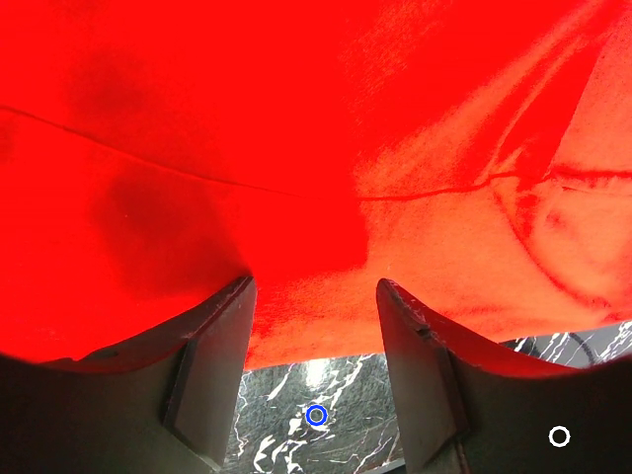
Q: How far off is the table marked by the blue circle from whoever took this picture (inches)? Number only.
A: 8.7
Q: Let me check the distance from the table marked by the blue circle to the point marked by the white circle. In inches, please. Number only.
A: 7.6
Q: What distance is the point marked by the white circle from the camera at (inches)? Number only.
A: 1.8
